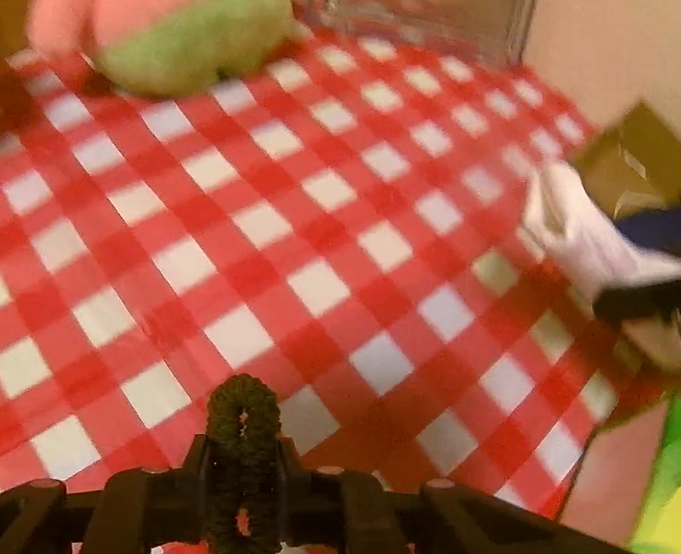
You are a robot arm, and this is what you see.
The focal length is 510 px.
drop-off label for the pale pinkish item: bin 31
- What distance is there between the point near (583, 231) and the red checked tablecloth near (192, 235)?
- Roughly 209 mm.
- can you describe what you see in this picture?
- a red and white checked cloth fills most of the view, with a pink and green soft-looking item near the top left. on the right there's a blurry pale pinkish-white item close to something brown, and a bit of bright green and yellow shows in the lower right corner. dark gripper parts stick in along the bottom edge.
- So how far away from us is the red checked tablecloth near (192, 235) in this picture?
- Roughly 285 mm.
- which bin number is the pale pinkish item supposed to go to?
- bin 31
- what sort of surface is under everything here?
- it's a table covered with a red and white checked cloth.
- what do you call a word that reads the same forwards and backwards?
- a palindrome
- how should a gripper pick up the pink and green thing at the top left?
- it looks soft, so close around its body gently and lift slowly without squeezing hard.
